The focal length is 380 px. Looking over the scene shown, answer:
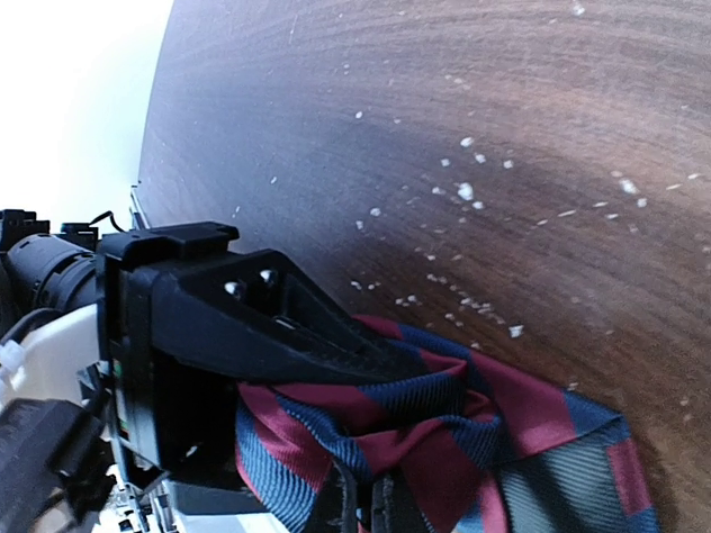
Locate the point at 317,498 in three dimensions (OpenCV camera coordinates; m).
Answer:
(-0.008, 0.049, 0.070)

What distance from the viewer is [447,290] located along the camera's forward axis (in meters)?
0.12

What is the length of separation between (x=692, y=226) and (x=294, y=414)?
10.6cm

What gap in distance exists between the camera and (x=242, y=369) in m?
0.10

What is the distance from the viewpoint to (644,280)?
0.07 metres

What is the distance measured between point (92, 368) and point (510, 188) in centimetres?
14.6

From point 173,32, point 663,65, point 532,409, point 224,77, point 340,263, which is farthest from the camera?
point 173,32

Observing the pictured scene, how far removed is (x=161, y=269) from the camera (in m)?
0.10

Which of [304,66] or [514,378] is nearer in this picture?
[514,378]

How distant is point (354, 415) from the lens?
8.9 centimetres

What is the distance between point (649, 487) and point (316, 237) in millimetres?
157

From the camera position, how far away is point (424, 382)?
95 mm

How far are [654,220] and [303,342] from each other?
94mm

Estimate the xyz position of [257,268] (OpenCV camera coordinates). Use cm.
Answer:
(-3.3, 0.1, 12.5)

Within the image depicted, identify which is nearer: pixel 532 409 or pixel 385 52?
pixel 532 409

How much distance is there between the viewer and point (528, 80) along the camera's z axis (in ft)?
0.30

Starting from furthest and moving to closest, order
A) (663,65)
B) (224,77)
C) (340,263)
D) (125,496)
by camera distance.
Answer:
1. (125,496)
2. (224,77)
3. (340,263)
4. (663,65)

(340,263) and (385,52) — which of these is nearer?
(385,52)

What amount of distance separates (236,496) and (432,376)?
0.251ft

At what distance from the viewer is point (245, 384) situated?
10.0 centimetres

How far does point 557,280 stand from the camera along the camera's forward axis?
9.1cm

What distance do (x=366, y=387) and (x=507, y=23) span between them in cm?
11.4

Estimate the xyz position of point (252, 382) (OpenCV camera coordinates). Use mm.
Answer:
(-28, 32, 98)
